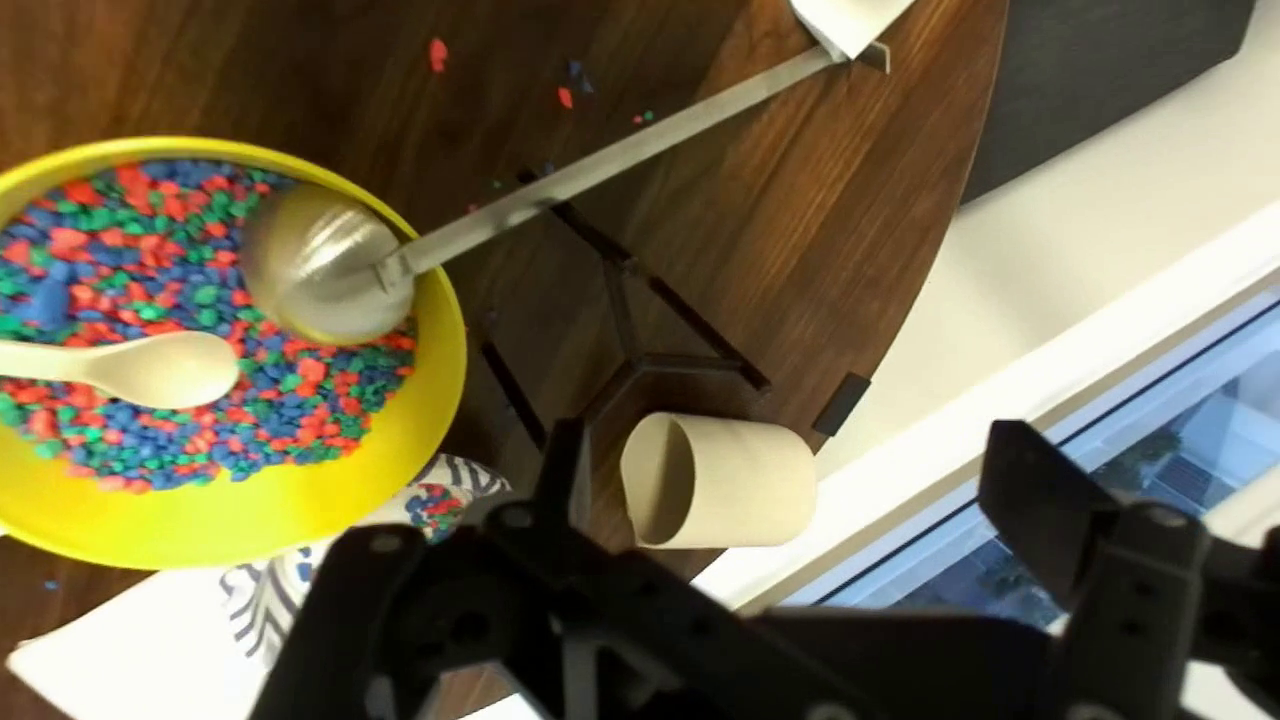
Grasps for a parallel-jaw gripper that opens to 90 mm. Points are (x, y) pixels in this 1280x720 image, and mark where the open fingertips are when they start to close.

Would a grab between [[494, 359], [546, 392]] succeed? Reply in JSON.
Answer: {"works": false, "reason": "blocked"}

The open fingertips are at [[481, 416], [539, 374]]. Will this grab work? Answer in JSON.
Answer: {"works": true}

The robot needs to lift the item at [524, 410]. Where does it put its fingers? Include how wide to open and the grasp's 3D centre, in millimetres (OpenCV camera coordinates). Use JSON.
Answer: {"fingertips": [[497, 416], [532, 371]], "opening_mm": 29, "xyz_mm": [-62, 15, 354]}

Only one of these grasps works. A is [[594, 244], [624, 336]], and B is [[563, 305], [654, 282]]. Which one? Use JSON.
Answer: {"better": "B", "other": "too_narrow"}

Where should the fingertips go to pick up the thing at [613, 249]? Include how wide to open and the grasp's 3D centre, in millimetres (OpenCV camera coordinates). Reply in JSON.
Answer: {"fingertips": [[555, 391], [639, 300]], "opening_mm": 56, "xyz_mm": [-21, -8, 331]}

